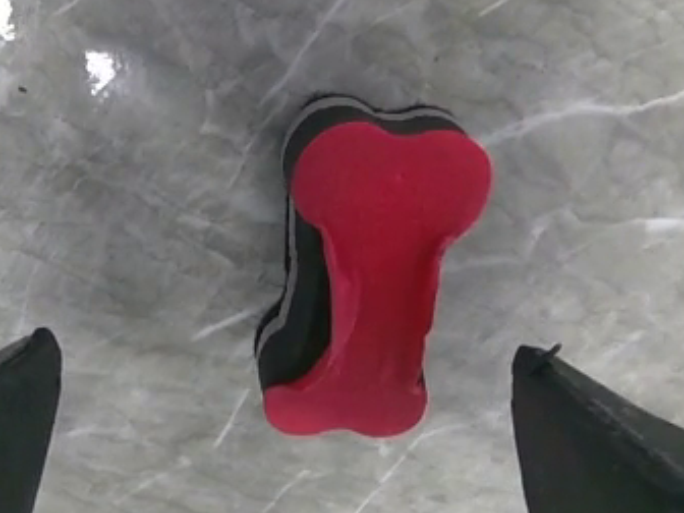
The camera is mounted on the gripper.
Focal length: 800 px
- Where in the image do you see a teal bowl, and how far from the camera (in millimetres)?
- The camera can't see the teal bowl from here.
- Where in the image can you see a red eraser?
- (371, 271)
